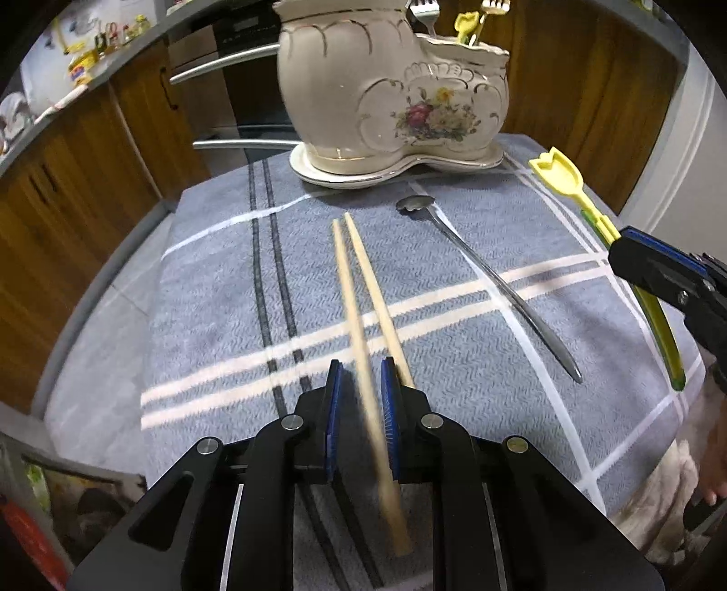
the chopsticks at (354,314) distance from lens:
147mm
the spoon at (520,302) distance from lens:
146mm
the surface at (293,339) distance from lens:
140mm
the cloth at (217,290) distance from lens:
158mm
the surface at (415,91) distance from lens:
137mm
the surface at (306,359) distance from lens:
133mm
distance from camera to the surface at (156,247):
922mm
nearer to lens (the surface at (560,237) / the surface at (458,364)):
the surface at (458,364)
